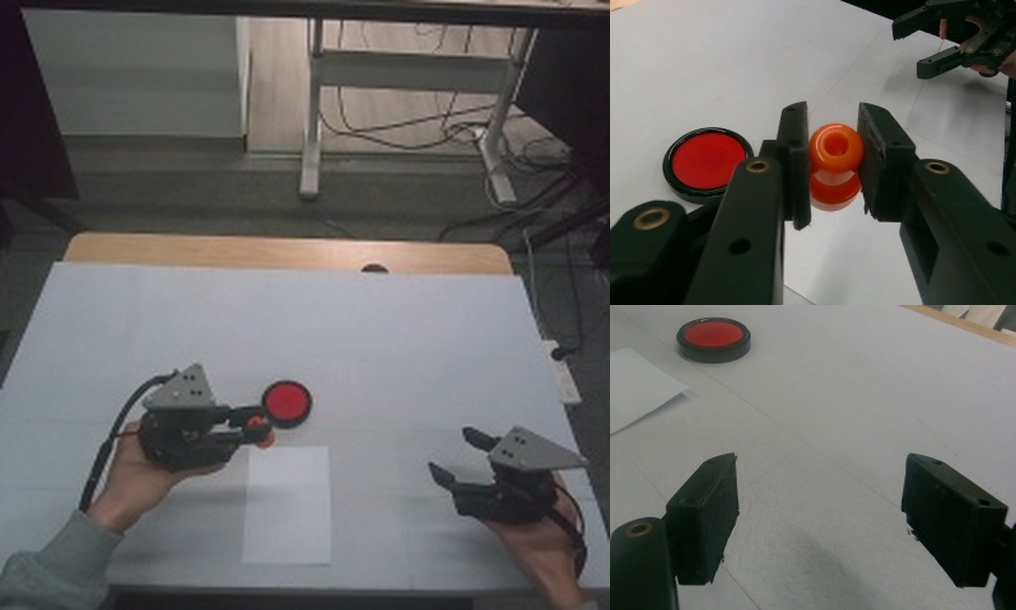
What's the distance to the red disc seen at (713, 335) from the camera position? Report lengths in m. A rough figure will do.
0.25

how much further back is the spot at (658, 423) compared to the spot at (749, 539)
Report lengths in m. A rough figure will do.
0.05

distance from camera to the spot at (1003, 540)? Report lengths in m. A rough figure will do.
0.07

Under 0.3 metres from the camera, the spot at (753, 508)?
Yes

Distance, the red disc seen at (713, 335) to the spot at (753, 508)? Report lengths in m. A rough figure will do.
0.18

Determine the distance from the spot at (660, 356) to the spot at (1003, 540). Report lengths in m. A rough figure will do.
0.28

